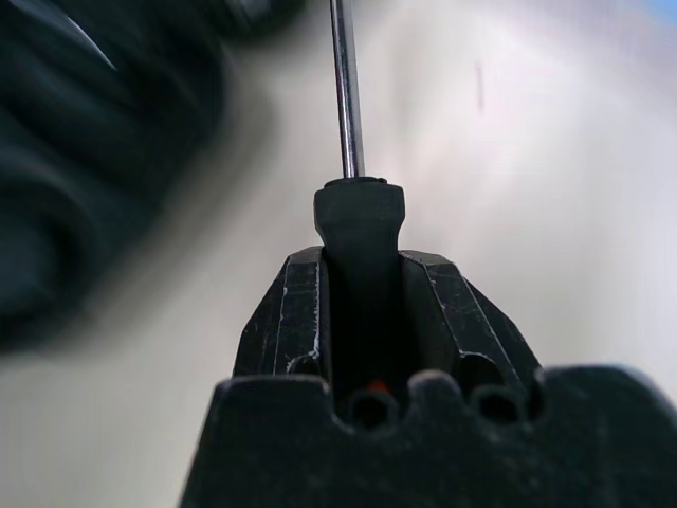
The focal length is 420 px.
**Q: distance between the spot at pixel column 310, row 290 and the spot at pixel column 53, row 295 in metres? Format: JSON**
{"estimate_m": 0.098}

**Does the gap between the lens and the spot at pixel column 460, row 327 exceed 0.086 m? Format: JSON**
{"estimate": false}

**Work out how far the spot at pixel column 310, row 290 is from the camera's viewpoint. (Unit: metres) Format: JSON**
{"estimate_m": 0.075}

